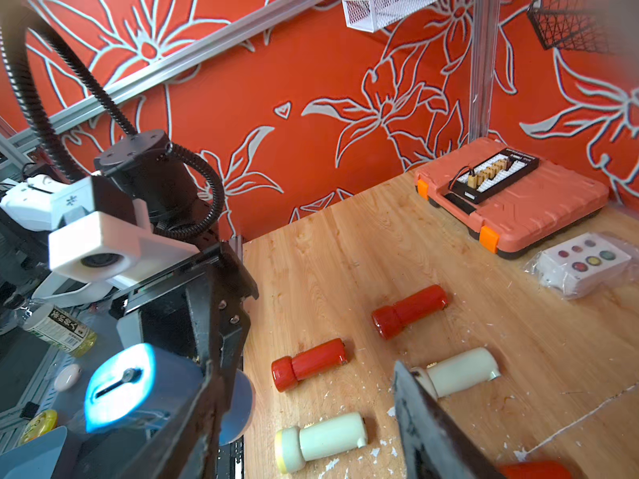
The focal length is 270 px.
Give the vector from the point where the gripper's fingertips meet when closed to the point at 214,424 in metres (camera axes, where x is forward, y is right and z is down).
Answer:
(-0.009, -0.030, 0.007)

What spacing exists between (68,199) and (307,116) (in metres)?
0.59

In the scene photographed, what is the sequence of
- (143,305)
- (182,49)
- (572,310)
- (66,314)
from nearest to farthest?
(143,305), (572,310), (182,49), (66,314)

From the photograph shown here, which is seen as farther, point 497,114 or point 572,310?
point 497,114

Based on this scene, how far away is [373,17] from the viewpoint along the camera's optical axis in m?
0.43

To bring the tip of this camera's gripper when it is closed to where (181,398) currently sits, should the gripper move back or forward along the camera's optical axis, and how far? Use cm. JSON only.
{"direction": "forward", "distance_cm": 4.0}

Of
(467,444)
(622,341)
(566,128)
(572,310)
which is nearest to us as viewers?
(467,444)

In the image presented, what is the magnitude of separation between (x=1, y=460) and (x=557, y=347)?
3.150 feet

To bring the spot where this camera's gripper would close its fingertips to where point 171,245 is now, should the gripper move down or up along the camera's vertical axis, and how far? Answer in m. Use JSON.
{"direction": "up", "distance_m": 0.045}

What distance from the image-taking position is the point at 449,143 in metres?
0.79

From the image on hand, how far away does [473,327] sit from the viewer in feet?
1.41

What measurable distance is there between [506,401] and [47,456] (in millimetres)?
786

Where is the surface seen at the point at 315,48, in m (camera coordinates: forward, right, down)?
(0.576, -0.009, -0.389)

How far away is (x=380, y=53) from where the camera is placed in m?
0.61

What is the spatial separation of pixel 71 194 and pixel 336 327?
0.43 meters

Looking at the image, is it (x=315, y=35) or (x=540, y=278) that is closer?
(x=540, y=278)

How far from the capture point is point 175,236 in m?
0.21

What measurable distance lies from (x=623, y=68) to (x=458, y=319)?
45.6 cm

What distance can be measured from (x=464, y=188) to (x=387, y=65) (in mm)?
331

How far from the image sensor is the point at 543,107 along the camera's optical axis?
1.941ft

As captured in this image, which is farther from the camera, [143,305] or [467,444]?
[143,305]

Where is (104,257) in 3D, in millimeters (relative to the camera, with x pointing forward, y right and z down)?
(134, -112, 9)

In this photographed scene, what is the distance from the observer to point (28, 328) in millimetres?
569

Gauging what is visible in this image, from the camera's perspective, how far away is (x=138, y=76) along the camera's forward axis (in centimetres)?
50.6

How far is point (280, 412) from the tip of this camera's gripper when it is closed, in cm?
39.6

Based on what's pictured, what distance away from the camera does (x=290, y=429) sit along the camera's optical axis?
14.64 inches

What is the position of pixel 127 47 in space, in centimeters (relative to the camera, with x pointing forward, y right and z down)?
(49.3, -37.3, -34.7)
